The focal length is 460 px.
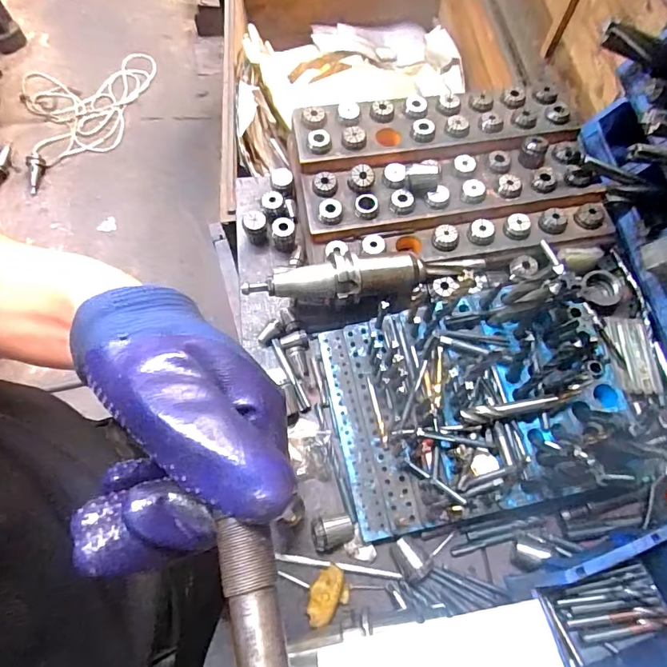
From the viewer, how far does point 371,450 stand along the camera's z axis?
0.490 metres

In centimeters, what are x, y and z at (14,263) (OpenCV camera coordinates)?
(-18.0, -4.0, 25.8)

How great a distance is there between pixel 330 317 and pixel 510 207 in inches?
10.22

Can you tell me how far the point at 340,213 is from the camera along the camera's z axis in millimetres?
551

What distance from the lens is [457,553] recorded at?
1.537ft

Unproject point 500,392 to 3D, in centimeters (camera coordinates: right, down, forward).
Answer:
(17.6, 6.2, 48.2)

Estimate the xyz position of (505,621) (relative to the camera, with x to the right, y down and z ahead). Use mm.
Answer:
(148, 246, 392)

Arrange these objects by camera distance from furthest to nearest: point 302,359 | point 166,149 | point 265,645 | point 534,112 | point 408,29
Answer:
point 166,149, point 408,29, point 534,112, point 302,359, point 265,645

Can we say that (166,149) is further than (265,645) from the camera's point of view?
Yes

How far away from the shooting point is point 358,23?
132.1 cm

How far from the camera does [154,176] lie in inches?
62.87

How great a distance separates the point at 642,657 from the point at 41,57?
7.594 ft

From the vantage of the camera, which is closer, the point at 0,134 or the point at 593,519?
the point at 593,519

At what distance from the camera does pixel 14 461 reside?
27.5 centimetres

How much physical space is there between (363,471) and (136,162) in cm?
152.0

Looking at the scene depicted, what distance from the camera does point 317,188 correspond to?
1.858 feet

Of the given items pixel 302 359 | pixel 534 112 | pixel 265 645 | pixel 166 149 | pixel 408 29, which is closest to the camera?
pixel 265 645

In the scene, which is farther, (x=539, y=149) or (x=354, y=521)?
(x=539, y=149)

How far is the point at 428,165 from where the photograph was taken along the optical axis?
56.0cm

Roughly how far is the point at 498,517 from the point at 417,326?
0.219 meters

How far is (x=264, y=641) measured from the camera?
0.150 metres

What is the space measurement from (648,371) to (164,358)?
55.2cm

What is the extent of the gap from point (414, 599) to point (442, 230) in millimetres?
405
